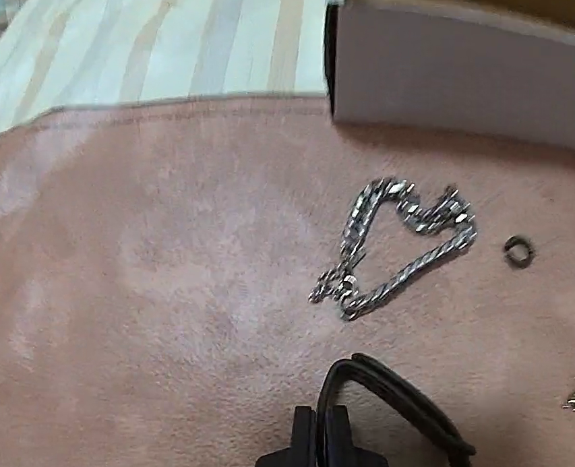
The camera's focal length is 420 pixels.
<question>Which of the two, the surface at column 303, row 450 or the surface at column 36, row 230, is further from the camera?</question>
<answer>the surface at column 36, row 230</answer>
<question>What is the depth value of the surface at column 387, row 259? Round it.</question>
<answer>about 16 centimeters</answer>
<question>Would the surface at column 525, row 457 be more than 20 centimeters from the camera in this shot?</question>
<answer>no</answer>
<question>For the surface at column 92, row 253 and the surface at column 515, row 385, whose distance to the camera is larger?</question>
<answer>the surface at column 92, row 253</answer>
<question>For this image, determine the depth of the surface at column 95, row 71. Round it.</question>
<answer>about 21 centimeters</answer>
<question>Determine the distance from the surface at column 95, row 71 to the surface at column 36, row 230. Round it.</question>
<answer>about 10 centimeters</answer>
